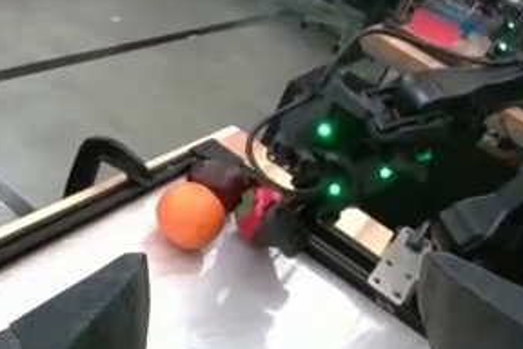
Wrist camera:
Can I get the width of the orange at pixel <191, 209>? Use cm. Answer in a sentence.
The span of the orange at pixel <191, 209> from edge to edge is 7.5 centimeters.
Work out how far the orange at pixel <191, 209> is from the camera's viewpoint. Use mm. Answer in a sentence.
The orange at pixel <191, 209> appears at a camera distance of 644 millimeters.
